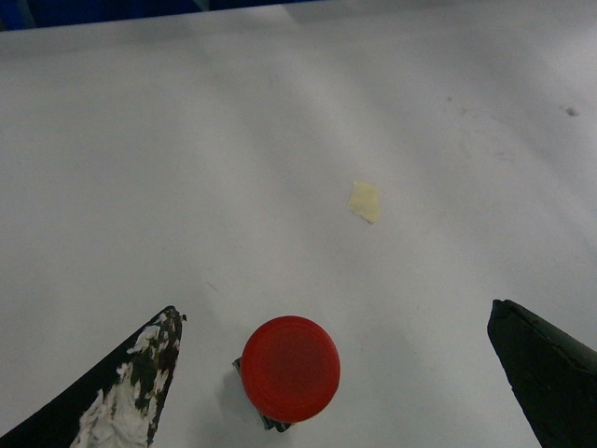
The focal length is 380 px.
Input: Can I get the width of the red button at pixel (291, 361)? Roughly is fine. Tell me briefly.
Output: I'd estimate 37 millimeters.
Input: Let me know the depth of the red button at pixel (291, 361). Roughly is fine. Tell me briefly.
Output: It's roughly 139 millimeters from the lens.
